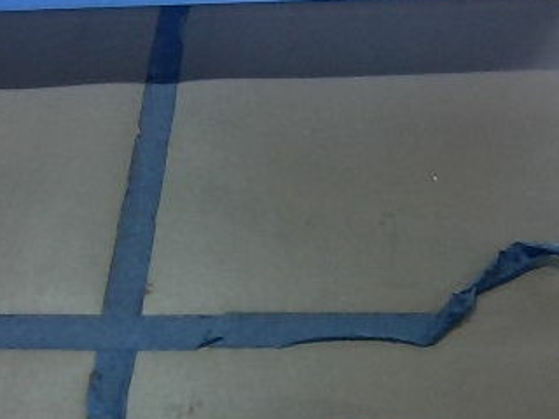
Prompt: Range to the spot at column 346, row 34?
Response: The camera is 0.273 m from the spot at column 346, row 34.

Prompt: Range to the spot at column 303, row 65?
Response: The camera is 0.264 m from the spot at column 303, row 65.

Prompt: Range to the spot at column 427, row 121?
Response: The camera is 0.247 m from the spot at column 427, row 121.

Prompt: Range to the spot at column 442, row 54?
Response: The camera is 0.266 m from the spot at column 442, row 54.

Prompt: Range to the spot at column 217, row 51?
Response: The camera is 0.269 m from the spot at column 217, row 51.

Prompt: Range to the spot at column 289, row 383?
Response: The camera is 0.191 m from the spot at column 289, row 383.

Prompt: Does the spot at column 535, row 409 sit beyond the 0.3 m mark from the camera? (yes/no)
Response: no

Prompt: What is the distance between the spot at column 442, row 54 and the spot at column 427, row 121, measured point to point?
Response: It's about 0.032 m.

